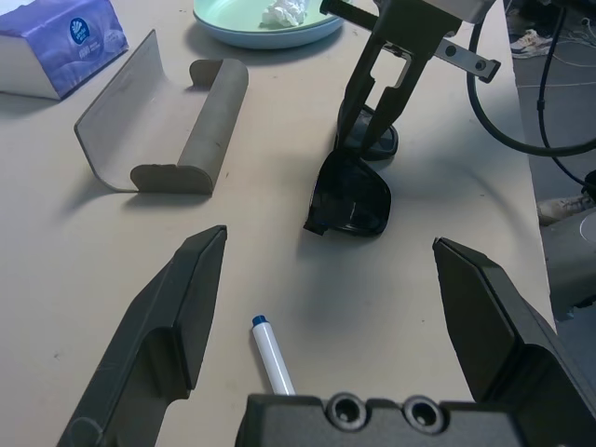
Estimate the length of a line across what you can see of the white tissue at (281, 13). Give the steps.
Actual span: about 5.2 cm
Opposite edges: (263, 13), (305, 13)
Span in the image = 305 - 263 = 42 px
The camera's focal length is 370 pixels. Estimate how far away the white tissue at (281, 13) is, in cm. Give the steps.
Distance = focal length * actual span / span in the image = 370 * 5.2 / 42 = 45.8 cm
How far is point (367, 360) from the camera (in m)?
0.192
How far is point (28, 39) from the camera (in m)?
0.325
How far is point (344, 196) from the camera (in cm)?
25.0
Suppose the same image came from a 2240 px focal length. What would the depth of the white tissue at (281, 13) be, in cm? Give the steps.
Distance = focal length * actual span / span in the image = 2240 * 5.2 / 42 = 277.3 cm
